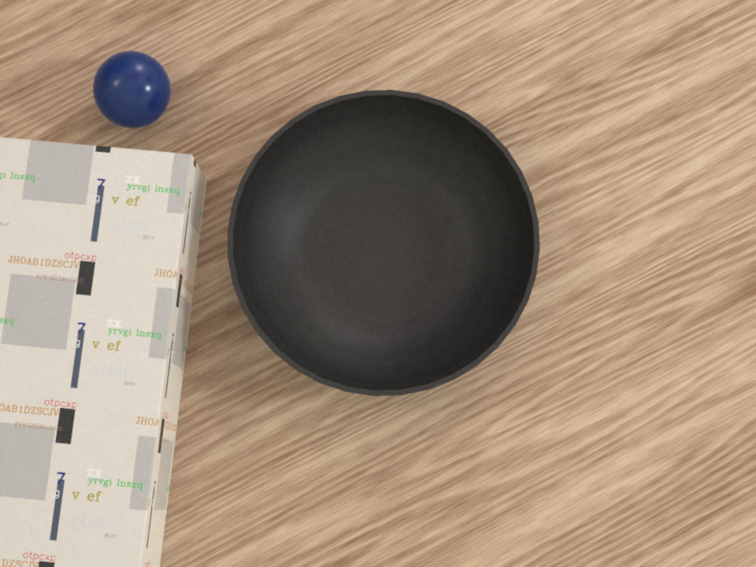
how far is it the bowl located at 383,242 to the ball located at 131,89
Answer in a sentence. The estimated distance from the ball located at 131,89 to the bowl located at 383,242 is 165 millimetres.
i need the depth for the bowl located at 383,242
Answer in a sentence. Measured from the camera, the bowl located at 383,242 is 718 millimetres away.
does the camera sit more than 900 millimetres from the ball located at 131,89 no
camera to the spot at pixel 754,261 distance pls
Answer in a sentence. The spot at pixel 754,261 has a depth from the camera of 718 millimetres.
